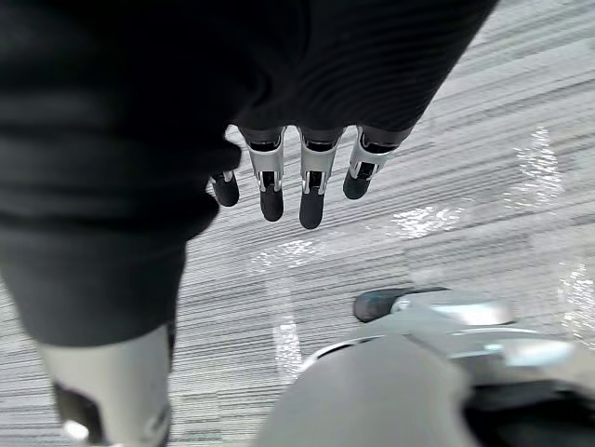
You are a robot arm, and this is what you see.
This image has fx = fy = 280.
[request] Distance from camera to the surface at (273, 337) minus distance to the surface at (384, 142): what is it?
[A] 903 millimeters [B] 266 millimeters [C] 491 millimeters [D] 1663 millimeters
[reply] C
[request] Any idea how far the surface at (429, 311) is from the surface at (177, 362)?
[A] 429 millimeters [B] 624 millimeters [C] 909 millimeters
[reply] B
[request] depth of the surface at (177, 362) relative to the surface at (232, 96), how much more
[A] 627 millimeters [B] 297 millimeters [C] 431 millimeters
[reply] A
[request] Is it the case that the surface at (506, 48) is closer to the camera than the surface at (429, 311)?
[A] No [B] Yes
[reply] A
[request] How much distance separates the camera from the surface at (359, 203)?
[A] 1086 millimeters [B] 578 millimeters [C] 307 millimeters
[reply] B
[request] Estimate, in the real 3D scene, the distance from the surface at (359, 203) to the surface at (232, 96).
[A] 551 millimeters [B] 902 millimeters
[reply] A
